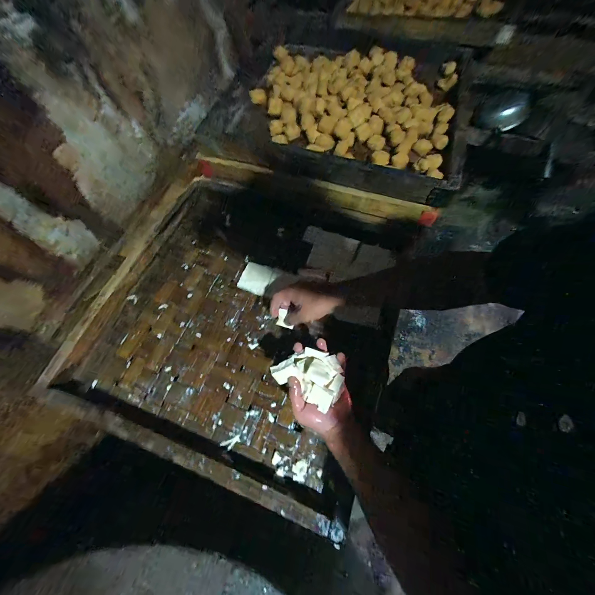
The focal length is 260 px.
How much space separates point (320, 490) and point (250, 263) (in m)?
0.465

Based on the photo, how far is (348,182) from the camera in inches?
23.53

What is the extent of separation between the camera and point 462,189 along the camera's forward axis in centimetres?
55.4

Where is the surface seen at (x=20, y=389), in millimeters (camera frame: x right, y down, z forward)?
(-752, 250, 711)

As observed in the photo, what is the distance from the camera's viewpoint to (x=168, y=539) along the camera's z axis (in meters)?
0.546

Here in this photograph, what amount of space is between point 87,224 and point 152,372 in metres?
0.568

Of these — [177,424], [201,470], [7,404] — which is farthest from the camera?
[7,404]

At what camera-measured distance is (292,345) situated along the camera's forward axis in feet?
1.827

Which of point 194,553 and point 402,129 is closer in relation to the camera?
point 194,553

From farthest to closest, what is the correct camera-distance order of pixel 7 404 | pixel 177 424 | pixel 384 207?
1. pixel 7 404
2. pixel 384 207
3. pixel 177 424

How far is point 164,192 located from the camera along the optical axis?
984 millimetres

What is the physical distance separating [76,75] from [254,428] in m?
0.956

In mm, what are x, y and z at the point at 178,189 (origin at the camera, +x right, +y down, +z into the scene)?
(-460, -417, 1013)

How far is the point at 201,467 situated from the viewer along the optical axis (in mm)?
422

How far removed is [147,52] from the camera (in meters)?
0.828

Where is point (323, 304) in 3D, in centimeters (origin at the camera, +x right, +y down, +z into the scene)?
(4.6, 1.2, 46.5)

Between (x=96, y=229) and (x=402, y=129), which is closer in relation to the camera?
(x=402, y=129)

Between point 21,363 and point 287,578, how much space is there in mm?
839

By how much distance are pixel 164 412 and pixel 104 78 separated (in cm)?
89.9

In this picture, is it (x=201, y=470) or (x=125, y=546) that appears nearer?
(x=201, y=470)

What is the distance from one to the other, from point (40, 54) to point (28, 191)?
1.012 ft

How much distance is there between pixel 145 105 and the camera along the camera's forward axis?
0.869 metres

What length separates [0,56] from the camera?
0.555 m
